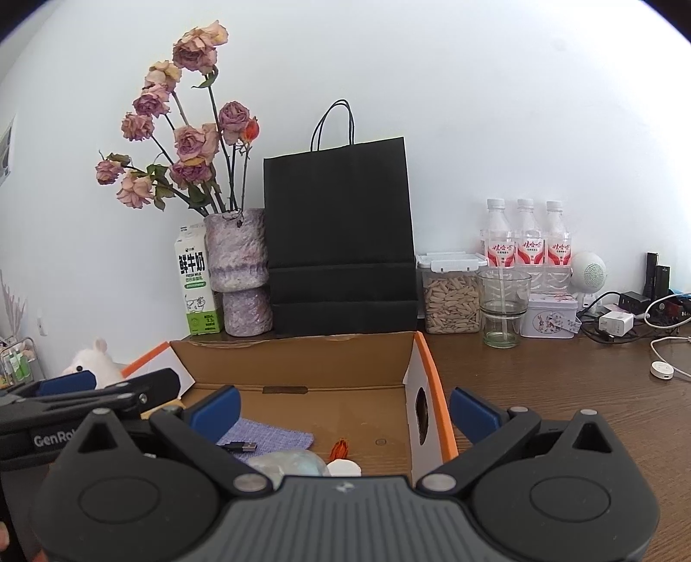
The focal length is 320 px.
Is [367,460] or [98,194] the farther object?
[98,194]

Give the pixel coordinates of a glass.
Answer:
[503,307]

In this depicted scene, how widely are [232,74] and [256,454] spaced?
29.93 inches

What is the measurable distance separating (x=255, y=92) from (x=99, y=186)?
594mm

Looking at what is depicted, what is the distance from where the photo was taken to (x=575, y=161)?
18.56 inches

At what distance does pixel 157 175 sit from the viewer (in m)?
0.50

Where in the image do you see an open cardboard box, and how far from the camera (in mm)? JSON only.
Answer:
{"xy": [302, 359], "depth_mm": 376}

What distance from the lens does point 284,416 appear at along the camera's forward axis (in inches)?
13.20

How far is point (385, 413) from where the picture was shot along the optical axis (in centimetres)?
32.5

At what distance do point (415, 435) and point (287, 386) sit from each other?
187 mm

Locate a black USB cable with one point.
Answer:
[240,446]

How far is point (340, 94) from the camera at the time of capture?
1.758 feet

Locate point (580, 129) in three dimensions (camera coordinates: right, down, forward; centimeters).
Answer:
(47.8, -37.3, 44.5)

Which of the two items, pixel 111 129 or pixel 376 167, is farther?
pixel 111 129

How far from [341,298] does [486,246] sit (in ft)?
0.90

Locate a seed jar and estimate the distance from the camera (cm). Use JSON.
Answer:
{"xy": [451, 294], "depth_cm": 50.4}

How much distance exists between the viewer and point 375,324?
538 millimetres

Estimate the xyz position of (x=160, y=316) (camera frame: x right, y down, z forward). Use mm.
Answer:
(-513, 12, 784)

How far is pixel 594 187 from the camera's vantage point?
474 millimetres

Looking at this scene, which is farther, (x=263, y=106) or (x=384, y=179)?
(x=263, y=106)

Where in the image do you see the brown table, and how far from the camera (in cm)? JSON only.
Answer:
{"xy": [562, 389], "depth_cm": 31.3}

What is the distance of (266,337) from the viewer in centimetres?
59.1

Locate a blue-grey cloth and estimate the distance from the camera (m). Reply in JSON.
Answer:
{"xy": [277, 437], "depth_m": 0.292}
